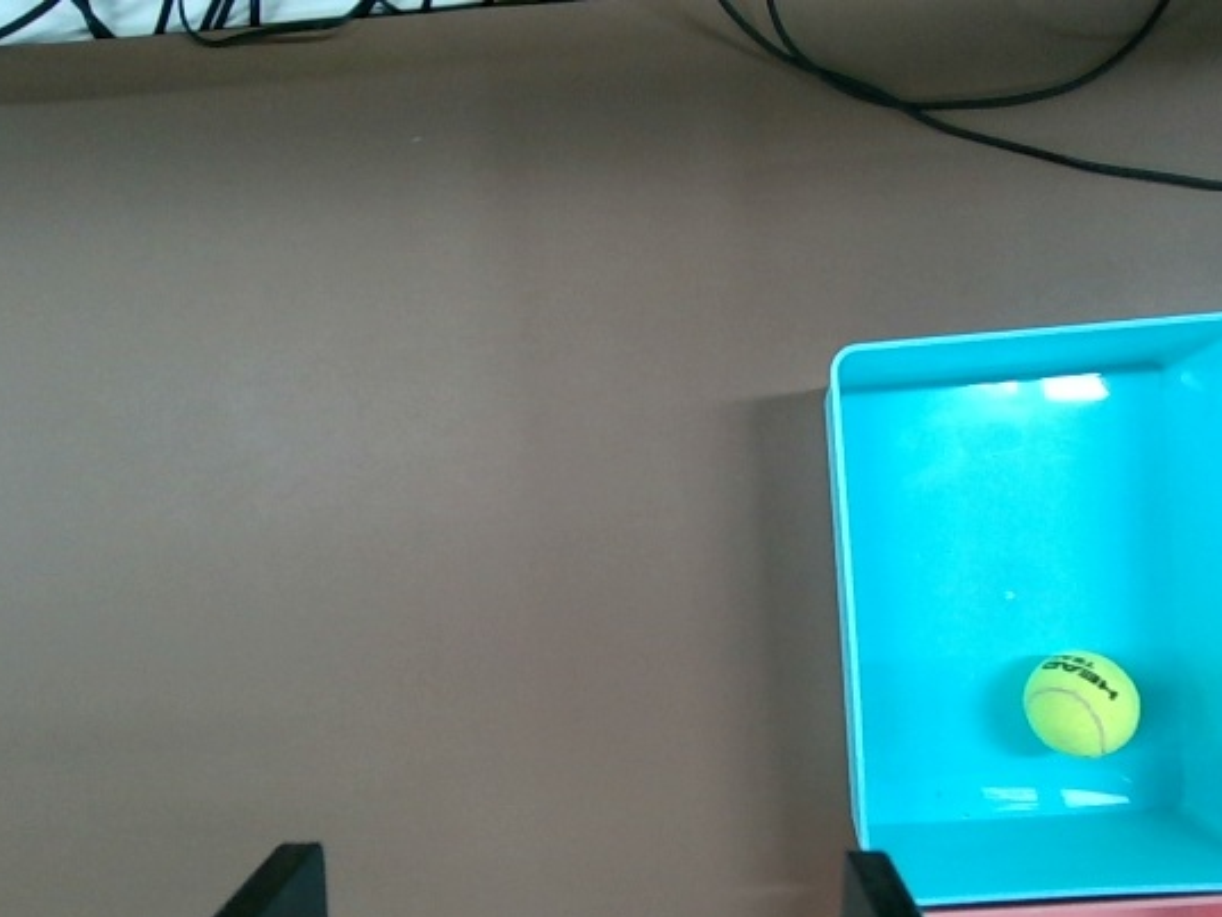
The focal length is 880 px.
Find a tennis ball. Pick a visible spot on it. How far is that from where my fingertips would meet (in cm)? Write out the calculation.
Where the fingertips would meet: pixel (591, 870), depth ≈ 16.4 cm
Tennis ball: pixel (1079, 704), depth ≈ 52.9 cm
Ahead = object depth - fingertip depth = 52.9 - 16.4 = 36.5 cm
Right of the fingertips ≈ 27.1 cm
Down from the fingertips ≈ 3.4 cm
Straight-line distance = √(ahead² + right² + down²) = √(36.5² + 27.1² + 3.4²) = 45.6 cm
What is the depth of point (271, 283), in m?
0.611
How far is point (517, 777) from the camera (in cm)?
61.4
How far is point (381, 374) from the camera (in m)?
0.608
